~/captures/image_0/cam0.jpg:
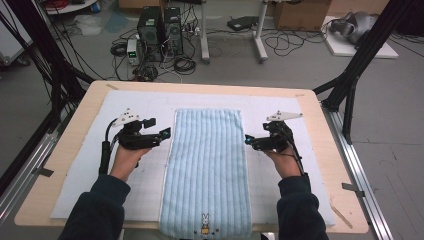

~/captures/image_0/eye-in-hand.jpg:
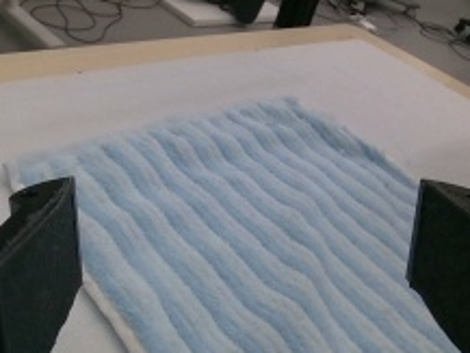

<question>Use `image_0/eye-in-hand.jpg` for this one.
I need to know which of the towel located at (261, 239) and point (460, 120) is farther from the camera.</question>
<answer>Point (460, 120).</answer>
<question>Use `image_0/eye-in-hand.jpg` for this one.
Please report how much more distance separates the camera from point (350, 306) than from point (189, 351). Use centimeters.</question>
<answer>5 centimetres.</answer>
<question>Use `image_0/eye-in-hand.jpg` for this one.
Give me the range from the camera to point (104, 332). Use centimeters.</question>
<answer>20 centimetres.</answer>
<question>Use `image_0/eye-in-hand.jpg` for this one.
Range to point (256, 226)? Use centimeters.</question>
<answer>28 centimetres.</answer>
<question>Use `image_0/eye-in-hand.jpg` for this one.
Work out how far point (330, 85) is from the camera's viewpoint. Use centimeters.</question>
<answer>47 centimetres.</answer>
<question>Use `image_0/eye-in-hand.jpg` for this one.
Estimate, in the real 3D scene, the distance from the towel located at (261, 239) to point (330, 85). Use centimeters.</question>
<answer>25 centimetres.</answer>
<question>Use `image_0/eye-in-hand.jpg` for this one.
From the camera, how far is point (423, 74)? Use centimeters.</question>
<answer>57 centimetres.</answer>
